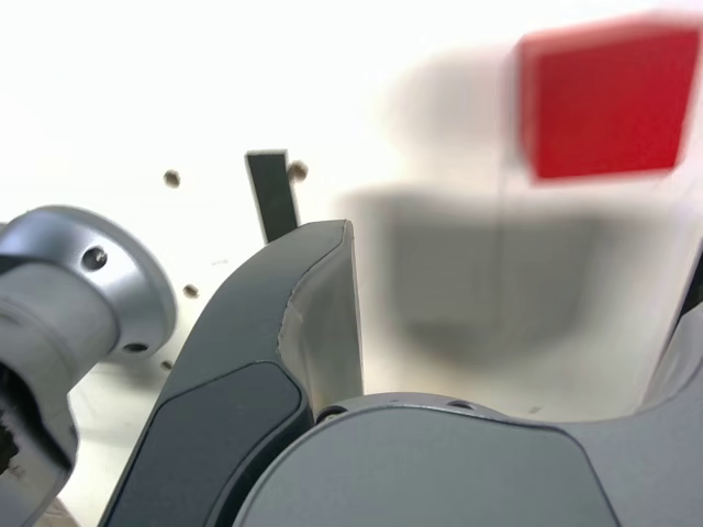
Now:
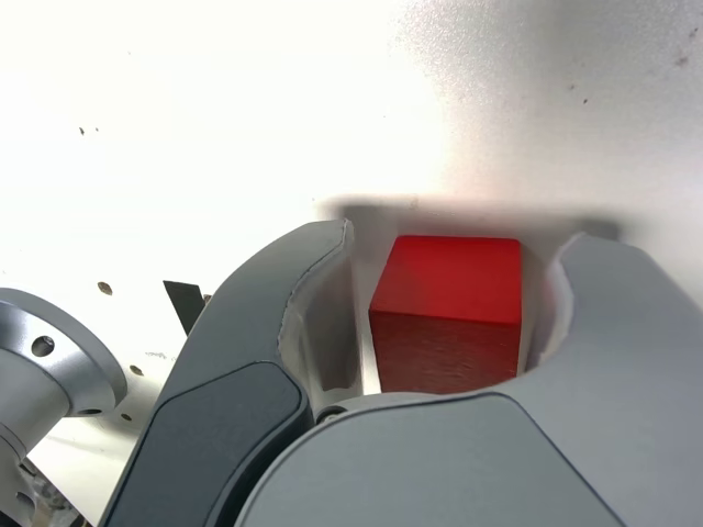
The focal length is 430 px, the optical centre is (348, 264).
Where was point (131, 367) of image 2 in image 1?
[185, 289]
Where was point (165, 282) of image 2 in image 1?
[247, 157]
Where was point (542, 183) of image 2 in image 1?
out of view
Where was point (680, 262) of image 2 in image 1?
out of view
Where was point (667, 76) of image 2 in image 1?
out of view
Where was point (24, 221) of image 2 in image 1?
[90, 106]
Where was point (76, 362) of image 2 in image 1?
[129, 280]
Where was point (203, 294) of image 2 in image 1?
[290, 164]
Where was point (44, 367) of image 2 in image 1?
[94, 284]
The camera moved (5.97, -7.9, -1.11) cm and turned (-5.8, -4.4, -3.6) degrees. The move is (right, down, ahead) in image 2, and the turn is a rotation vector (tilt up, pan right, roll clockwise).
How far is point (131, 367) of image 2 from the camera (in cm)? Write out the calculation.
Match in image 1: (185, 289)
Lens distortion: small
With the camera's turn undone = (185, 289) rotated by (5.8, 4.4, 3.6) degrees = (222, 236)
Parallax in y = 236 - 367 = -131 px
Pixels from centre = 236 - 264 = -28 px
Depth = (focal length × move down - pixels from centre × move ahead) / parallax = (430 × (-7.9) - (-28) × (-1.11)) / (-131) = (-3397 - 31.08) / (-131) = -3428.08 / (-131) = 26.2 cm
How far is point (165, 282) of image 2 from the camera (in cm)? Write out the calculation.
Match in image 1: (247, 157)
Lens distortion: small
With the camera's turn undone = (247, 157) rotated by (5.8, 4.4, 3.6) degrees = (287, 106)
Parallax in y = 106 - 282 = -176 px
Pixels from centre = 106 - 264 = -158 px
Depth = (focal length × move down - pixels from centre × move ahead) / parallax = (430 × (-7.9) - (-158) × (-1.11)) / (-176) = (-3397 - 175.38) / (-176) = -3572.38 / (-176) = 20.3 cm
